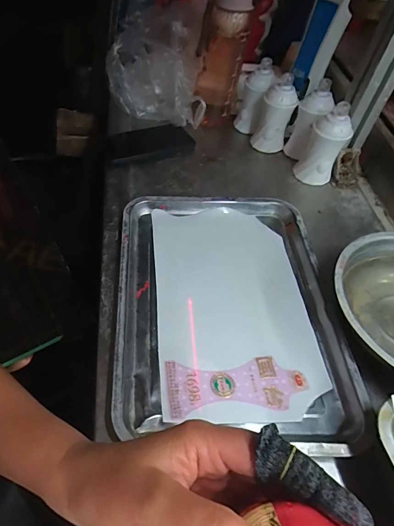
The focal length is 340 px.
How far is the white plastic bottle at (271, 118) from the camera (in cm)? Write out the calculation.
Endpoints: (290, 73), (262, 153)
True size ≈ 14.5 cm
Size in the image = √((290 − 262)² + (153 − 73)²) = 85 px
Distance = focal length × true size / size in the image = 340 × 14.5 / 85 = 58.0 cm
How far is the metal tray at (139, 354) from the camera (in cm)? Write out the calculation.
Endpoints: (110, 400), (370, 402)
True size ≈ 32.3 cm
Size in the image = √((370 − 110)² + (402 − 400)²) = 260 px
Distance = focal length × true size / size in the image = 340 × 32.3 / 260 = 42.2 cm
